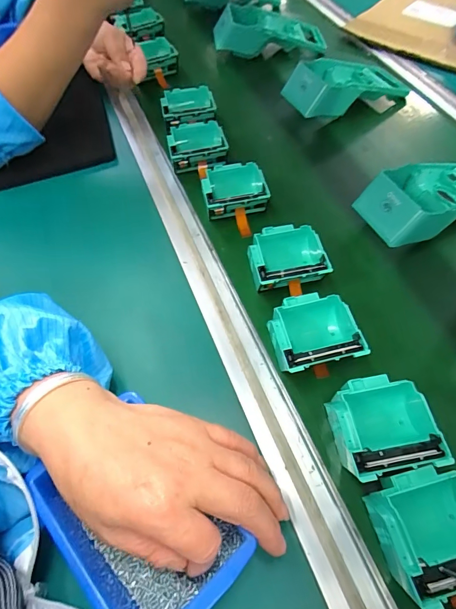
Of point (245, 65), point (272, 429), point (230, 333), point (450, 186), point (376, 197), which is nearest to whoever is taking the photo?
point (272, 429)

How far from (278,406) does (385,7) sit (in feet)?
2.975

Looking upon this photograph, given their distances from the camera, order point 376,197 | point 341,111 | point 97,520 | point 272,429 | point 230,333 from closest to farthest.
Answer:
point 97,520
point 272,429
point 230,333
point 376,197
point 341,111

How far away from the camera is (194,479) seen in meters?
0.220

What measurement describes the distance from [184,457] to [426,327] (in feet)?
0.915

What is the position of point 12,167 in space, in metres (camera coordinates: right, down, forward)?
(-0.284, -0.179, 0.523)

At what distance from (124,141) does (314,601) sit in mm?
569

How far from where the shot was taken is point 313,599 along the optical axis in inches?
9.81

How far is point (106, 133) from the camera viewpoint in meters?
0.562

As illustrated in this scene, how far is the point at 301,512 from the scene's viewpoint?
0.278m

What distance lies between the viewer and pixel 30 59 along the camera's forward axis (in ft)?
1.568

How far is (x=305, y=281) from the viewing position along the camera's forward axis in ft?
1.332

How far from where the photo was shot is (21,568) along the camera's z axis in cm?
24.6

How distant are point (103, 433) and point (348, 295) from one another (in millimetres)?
281

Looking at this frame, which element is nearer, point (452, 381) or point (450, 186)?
point (452, 381)

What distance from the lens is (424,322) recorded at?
1.229 feet

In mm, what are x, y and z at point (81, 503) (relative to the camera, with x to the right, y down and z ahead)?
(-86, 118, 218)

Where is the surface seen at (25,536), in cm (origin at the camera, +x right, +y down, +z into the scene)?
(-14.4, 16.7, 26.5)

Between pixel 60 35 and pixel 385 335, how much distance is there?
1.589 feet

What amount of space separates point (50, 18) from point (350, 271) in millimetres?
420

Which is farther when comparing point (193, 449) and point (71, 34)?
point (71, 34)

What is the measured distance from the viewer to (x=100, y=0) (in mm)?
452

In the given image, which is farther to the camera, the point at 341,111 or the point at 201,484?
the point at 341,111
